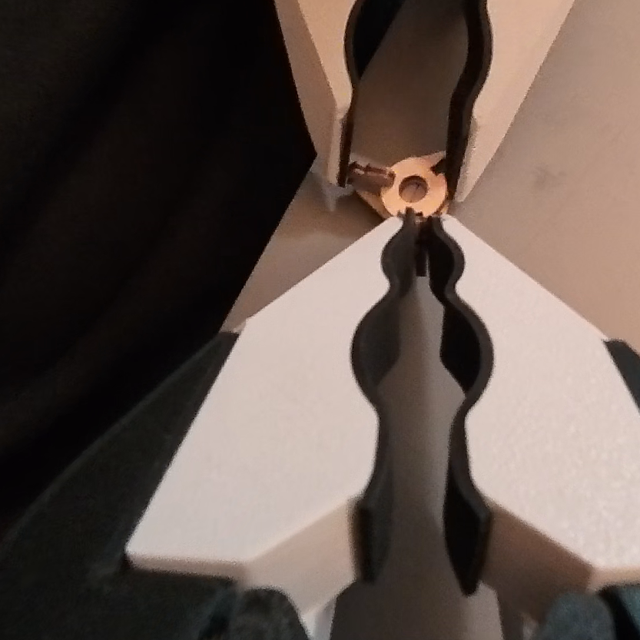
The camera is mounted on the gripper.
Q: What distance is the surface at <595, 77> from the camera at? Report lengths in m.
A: 0.159
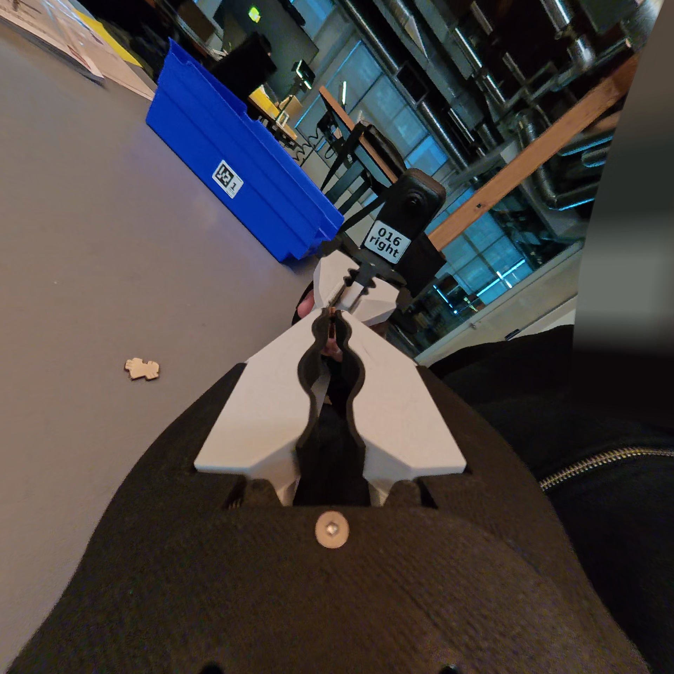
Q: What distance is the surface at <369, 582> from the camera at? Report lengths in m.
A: 0.044
